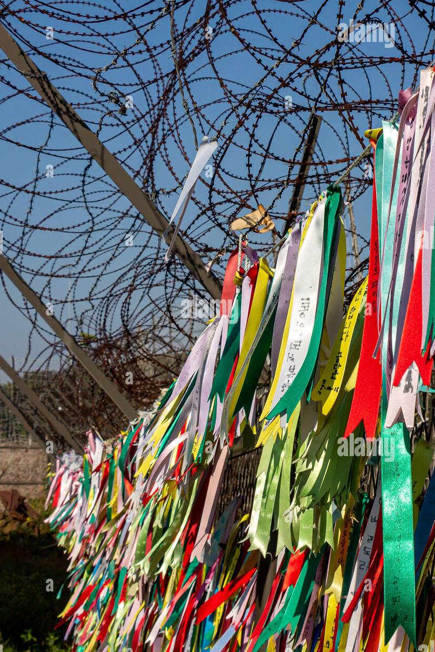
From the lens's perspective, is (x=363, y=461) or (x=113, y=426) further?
(x=113, y=426)

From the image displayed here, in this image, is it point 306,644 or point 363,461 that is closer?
point 363,461

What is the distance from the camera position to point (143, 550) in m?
2.75

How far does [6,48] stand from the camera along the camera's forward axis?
2.70 m

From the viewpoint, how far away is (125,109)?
2.61 meters

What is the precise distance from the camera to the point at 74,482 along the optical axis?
795 cm

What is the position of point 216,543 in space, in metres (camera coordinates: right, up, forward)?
(0.00, -0.69, 2.39)

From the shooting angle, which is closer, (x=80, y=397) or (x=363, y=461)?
(x=363, y=461)

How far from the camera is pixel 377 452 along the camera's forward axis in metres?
1.38

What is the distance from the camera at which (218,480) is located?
7.42 ft

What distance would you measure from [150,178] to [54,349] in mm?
3436

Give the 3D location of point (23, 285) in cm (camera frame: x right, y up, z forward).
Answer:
(-117, 24, 454)

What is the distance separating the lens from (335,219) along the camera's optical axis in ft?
4.62

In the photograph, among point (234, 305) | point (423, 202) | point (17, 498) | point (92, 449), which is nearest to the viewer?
point (423, 202)

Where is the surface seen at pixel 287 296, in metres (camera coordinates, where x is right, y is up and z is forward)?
(0.14, 0.06, 1.48)

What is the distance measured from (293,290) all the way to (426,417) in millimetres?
767

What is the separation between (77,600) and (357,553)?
3.85 meters

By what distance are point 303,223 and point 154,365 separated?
3.14 metres

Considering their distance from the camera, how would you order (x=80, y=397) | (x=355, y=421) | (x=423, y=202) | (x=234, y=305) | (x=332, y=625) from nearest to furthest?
(x=423, y=202) → (x=355, y=421) → (x=332, y=625) → (x=234, y=305) → (x=80, y=397)

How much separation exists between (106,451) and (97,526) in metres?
0.61

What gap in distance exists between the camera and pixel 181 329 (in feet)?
10.0

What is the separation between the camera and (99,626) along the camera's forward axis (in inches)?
150

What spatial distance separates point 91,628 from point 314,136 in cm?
300
